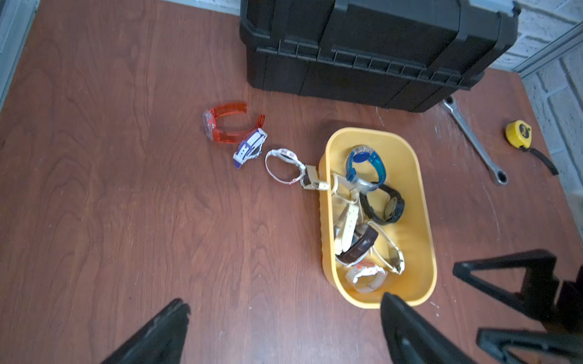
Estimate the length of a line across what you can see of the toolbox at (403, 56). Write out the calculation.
Physical size ≈ 38.4 cm
Endpoints: (246, 56), (499, 56)
Size in the image = 499 - 246 = 253 px
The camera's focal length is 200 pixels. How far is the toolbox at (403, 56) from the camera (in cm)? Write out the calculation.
Depth = focal length × physical size / size in the image = 200 × 38.4 / 253 = 30.4 cm
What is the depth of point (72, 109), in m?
0.31
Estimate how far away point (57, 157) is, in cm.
29.2
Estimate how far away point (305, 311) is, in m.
0.31
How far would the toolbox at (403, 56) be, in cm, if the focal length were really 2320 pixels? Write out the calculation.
Depth = focal length × physical size / size in the image = 2320 × 38.4 / 253 = 352.1 cm
